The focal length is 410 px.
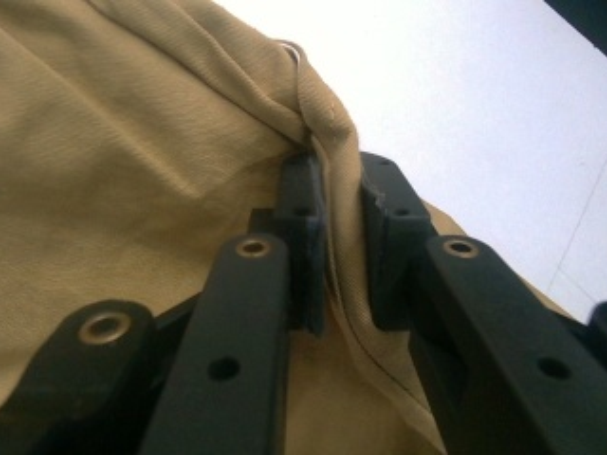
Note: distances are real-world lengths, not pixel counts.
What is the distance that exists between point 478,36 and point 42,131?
27.5 centimetres

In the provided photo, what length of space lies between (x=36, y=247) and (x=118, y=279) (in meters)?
0.025

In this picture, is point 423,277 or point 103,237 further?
point 103,237

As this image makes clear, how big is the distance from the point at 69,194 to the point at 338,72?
148 mm

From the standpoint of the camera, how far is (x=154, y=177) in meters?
0.127

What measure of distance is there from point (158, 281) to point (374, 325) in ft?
0.248

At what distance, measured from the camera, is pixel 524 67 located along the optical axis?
28.6 centimetres

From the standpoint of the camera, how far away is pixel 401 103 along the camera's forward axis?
8.91 inches

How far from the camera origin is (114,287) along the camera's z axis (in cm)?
13.1

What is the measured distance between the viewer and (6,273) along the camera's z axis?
11.9cm

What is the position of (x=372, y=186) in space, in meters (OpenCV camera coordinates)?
(0.017, -0.010, 0.101)

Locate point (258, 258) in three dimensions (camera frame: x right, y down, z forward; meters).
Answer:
(-0.008, 0.006, 0.078)

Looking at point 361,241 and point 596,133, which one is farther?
point 596,133

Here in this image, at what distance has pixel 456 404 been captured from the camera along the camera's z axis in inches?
2.66

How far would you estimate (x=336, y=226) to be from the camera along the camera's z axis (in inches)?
3.97

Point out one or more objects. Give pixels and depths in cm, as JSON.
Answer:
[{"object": "tan fabric", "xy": [93, 171], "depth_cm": 12.5}]

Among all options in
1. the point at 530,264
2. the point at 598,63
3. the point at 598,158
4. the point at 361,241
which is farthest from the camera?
the point at 598,63

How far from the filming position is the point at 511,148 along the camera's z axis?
24.3 centimetres
